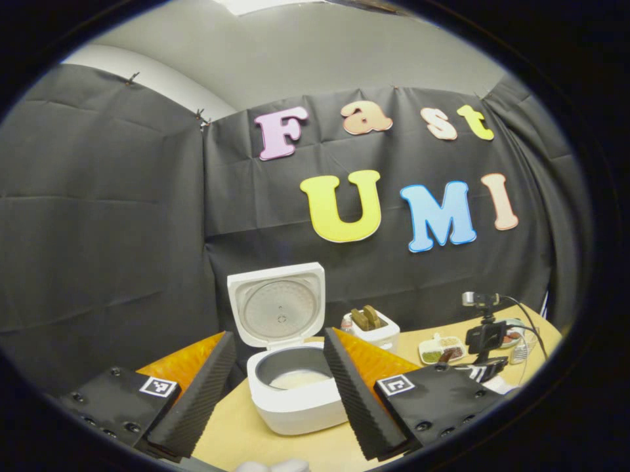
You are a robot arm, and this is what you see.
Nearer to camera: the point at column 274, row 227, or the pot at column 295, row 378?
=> The pot at column 295, row 378
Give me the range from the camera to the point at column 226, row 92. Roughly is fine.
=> 77 inches
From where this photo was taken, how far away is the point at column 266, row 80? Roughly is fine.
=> 74 inches
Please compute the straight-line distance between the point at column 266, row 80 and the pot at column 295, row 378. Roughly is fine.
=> 121 inches
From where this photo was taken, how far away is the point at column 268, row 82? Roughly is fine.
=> 75 inches
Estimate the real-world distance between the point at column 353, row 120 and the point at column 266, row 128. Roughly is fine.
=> 19 inches
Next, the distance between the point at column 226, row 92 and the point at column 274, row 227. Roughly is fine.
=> 98 inches
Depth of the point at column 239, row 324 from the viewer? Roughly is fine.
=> 20 inches
